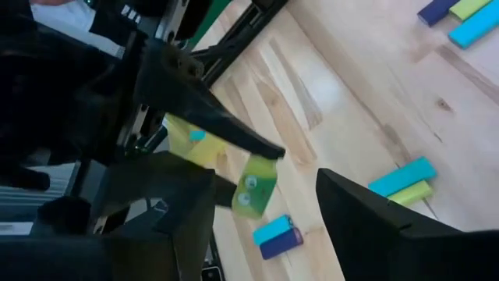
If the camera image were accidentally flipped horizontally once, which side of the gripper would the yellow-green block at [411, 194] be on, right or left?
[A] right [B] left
[B] left
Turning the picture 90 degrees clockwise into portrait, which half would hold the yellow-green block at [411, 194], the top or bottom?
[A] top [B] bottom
[B] bottom
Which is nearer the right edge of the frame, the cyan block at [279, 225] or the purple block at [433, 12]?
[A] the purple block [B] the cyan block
[A] the purple block
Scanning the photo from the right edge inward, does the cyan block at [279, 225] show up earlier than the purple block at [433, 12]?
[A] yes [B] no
[B] no
